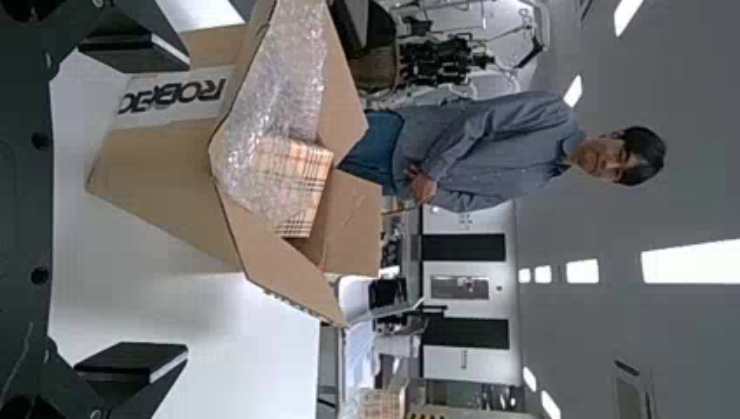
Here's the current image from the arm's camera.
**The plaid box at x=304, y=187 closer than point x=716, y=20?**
yes

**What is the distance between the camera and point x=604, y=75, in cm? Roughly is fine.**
Roughly 415 cm.

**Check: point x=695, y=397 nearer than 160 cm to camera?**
no

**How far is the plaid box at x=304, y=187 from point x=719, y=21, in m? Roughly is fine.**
It comes to 3.35 m.

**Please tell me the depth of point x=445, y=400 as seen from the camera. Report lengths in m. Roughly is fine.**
Close to 8.68 m.

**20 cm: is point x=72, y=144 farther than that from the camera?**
yes

